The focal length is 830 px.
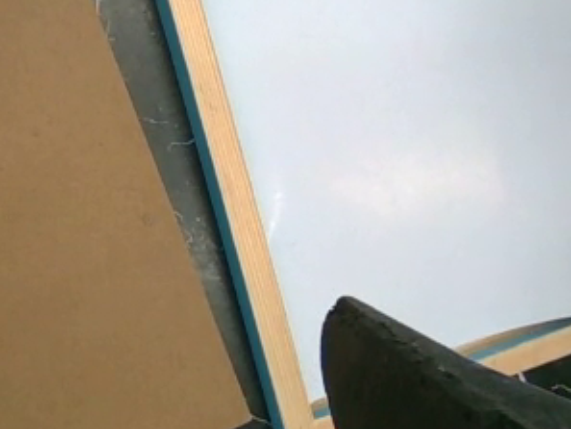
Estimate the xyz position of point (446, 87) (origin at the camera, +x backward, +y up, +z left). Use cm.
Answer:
(-44.4, 6.4, -7.7)

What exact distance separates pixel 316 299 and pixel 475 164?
0.352ft

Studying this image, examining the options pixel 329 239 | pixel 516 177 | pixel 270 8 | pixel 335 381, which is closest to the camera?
pixel 335 381

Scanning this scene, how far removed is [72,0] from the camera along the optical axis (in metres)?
0.36

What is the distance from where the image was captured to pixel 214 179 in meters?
0.39

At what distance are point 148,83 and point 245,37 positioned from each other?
51 millimetres

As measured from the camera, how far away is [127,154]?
0.38 m

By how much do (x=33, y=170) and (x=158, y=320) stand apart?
0.308 ft

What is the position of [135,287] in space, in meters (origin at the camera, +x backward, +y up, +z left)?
(-0.391, -0.035, 0.071)

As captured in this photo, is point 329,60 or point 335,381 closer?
point 335,381

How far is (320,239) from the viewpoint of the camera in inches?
16.82

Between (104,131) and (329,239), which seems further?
(329,239)

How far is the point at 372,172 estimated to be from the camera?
1.423 ft

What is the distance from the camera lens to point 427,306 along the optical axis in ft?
1.49

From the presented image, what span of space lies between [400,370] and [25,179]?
0.28 metres

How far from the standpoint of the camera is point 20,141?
36.1 cm

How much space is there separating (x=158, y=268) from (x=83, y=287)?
37mm

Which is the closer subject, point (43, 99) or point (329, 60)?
point (43, 99)

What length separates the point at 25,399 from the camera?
1.237ft

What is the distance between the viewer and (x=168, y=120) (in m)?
0.39

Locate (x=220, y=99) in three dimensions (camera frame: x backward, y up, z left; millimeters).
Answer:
(-384, 53, 31)

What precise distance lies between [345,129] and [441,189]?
0.200ft

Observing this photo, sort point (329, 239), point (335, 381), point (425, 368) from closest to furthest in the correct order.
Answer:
1. point (425, 368)
2. point (335, 381)
3. point (329, 239)
